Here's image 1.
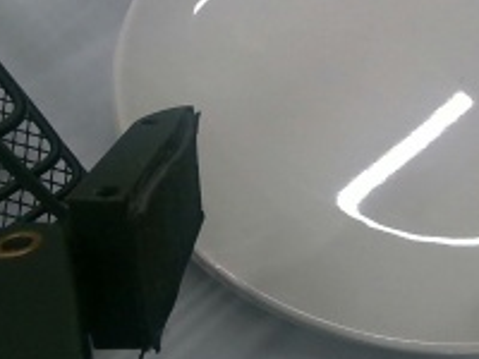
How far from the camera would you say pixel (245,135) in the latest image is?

Roughly 17.9 centimetres.

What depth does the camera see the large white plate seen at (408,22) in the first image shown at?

Roughly 19.6 centimetres.

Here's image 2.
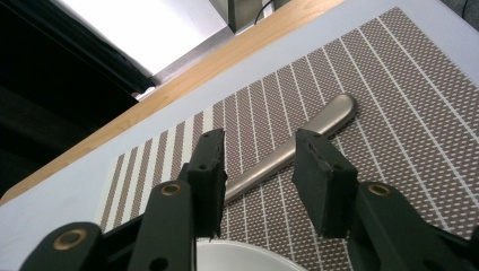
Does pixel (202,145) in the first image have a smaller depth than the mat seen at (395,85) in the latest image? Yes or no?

No.

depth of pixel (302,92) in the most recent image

Roughly 16.9 centimetres.

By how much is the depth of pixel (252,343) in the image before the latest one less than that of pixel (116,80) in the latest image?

154.8 centimetres.

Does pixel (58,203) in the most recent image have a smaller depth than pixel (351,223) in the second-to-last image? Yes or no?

No.

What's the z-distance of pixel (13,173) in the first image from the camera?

Roughly 10.8 centimetres.

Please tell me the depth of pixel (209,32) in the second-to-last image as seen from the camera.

Roughly 19.9 centimetres.

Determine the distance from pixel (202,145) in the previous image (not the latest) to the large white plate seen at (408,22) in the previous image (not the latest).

Roughly 9.5 centimetres.

